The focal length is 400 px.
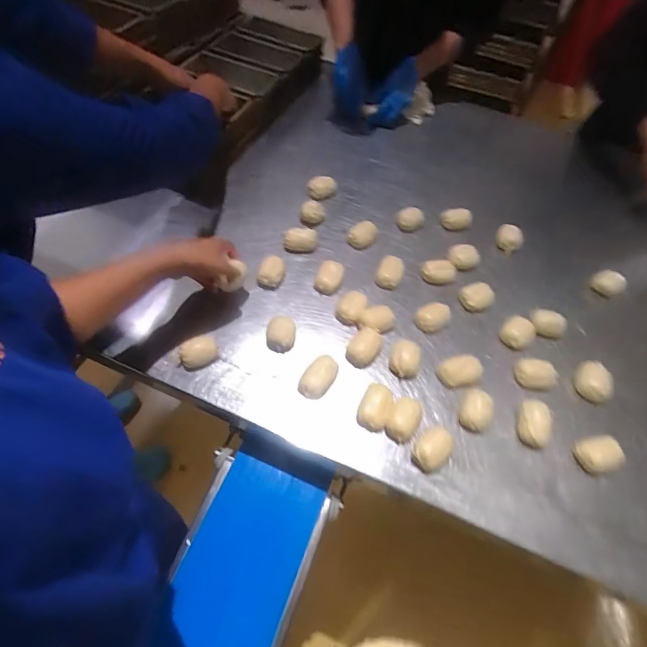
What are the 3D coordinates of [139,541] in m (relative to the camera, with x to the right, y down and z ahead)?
(-0.162, 0.192, 0.352)

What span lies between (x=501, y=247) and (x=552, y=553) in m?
0.51

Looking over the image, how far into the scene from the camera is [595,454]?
0.54 metres

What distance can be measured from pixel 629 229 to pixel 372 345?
62.7 centimetres

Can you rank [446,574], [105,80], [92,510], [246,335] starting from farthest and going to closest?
[446,574] → [105,80] → [246,335] → [92,510]

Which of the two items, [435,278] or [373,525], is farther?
[373,525]

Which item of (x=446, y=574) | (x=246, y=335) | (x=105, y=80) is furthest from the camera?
(x=446, y=574)

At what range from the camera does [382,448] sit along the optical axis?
55.2 centimetres

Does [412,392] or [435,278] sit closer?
[412,392]

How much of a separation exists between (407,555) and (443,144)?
1.10 m

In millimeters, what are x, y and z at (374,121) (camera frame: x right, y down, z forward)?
(129, -508, 1006)

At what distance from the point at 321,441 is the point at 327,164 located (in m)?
0.68

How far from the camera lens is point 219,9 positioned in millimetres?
931

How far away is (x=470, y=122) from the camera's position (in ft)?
3.40

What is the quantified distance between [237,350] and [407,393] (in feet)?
0.89

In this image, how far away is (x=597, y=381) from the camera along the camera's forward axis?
1.949 feet

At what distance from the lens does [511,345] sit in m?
0.64

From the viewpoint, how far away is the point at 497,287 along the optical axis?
0.78 meters

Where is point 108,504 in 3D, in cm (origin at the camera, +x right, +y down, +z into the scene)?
(-15.3, 12.9, 28.5)

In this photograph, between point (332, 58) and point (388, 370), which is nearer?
point (388, 370)

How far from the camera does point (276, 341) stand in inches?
24.33

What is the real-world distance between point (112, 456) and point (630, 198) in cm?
99.4

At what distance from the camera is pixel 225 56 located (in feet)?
3.15
